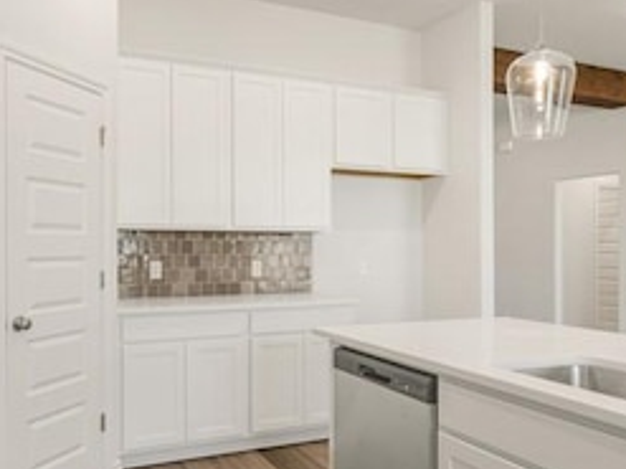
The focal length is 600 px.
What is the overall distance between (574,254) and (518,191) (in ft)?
3.69

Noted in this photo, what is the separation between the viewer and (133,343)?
132 inches

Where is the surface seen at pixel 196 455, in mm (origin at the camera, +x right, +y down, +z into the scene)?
(-713, 1317, 3576)

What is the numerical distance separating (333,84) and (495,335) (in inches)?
95.0

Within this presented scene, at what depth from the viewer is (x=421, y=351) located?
201 centimetres

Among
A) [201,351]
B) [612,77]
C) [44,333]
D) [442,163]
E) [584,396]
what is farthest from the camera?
[612,77]

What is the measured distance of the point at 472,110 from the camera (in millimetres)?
4486

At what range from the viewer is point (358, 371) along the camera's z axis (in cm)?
224

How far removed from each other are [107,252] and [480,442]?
211 centimetres

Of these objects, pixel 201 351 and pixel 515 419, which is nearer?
pixel 515 419

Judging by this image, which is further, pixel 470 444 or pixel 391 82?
pixel 391 82

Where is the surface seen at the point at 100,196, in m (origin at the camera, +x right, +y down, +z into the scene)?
(-1.09, -0.19, 3.00)

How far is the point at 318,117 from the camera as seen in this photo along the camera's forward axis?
13.7 feet

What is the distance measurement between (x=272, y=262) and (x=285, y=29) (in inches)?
68.1

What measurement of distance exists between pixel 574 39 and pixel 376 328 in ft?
13.4

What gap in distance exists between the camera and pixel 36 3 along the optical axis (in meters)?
2.65

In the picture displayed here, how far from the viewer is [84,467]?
2918 millimetres

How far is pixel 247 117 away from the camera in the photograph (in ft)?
12.8

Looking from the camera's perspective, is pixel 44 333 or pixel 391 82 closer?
pixel 44 333

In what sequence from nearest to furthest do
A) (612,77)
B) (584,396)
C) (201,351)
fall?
(584,396) → (201,351) → (612,77)

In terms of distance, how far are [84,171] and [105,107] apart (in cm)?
38

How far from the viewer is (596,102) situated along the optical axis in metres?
6.37

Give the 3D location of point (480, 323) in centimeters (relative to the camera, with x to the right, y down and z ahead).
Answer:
(72, 39, 270)
